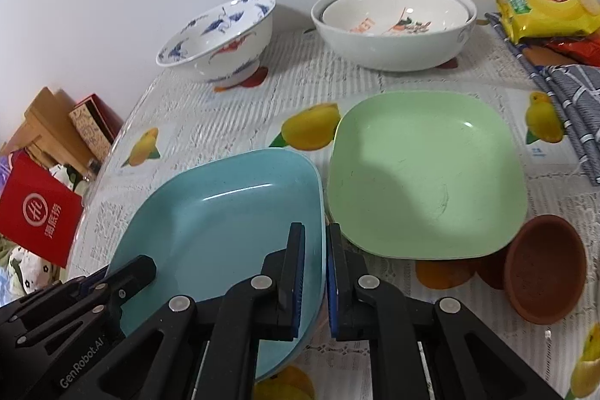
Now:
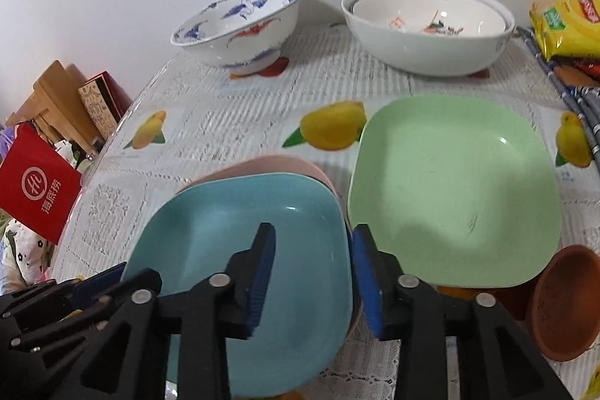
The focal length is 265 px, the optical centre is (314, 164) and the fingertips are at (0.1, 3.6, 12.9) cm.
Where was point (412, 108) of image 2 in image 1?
[382, 105]
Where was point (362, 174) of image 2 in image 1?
[338, 171]
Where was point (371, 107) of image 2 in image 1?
[344, 107]
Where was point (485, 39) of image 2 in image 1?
[447, 32]
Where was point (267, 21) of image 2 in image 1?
[244, 36]
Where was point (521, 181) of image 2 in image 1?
[489, 162]
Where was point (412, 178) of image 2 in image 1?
[385, 169]
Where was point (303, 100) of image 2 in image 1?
[283, 106]
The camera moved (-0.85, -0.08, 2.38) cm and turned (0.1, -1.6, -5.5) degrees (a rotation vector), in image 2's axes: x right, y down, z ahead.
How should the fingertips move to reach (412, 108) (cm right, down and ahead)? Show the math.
In image 1: (382, 105)
Lens distortion: too large to triangulate
Depth ≈ 19.9 cm
Right of the camera ≈ 7.9 cm
Down from the camera ≈ -4.5 cm
Offset = (right, down, depth) - fingertips = (7.9, -4.5, 19.9) - (0.1, 3.6, 12.9) = (7.8, -8.1, 7.0) cm
If I closed now, would that point be between the fingertips? no
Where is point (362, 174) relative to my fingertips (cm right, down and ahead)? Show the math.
In image 1: (338, 171)
Lens distortion: small
Corrected for the turn = (338, 171) rotated by (-0.1, 1.6, 5.5) degrees = (345, 174)
Parallax in x = 345 - 362 = -17 px
Pixels from centre = 345 - 314 = 31 px
Depth = (focal length × move right - pixels from centre × move ahead) / parallax = (265 × (-0.85) - 31 × 2.38) / (-17) = (-225.25 - 73.78) / (-17) = -299.03 / (-17) = 17.6 cm
Right of the camera = (x - centre x) × depth / focal length = (362 - 314) × 17.6 / 265 = 3.2 cm
Down from the camera = (y - centre y) × depth / focal length = (174 - 164) × 17.6 / 265 = 0.7 cm
Offset = (right, down, depth) - fingertips = (3.2, 0.7, 17.6) - (0.1, 3.6, 12.9) = (3.1, -2.9, 4.7) cm
If I closed now, would that point be between the fingertips? no
